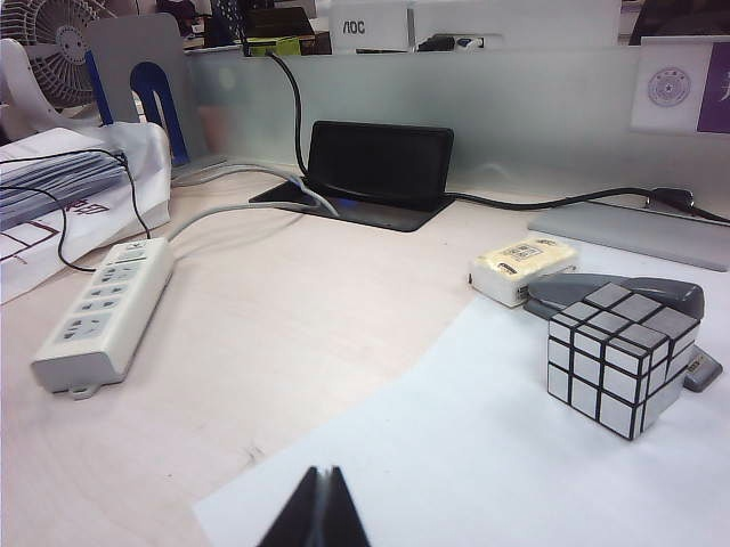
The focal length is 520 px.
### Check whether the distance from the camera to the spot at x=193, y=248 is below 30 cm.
nope

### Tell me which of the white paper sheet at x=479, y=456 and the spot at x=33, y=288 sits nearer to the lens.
white paper sheet at x=479, y=456

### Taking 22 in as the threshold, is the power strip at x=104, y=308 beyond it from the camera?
nope

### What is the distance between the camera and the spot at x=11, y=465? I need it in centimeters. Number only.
32.5

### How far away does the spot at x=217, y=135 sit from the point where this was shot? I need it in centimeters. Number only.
91.2

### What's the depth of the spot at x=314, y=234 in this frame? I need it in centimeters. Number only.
59.4

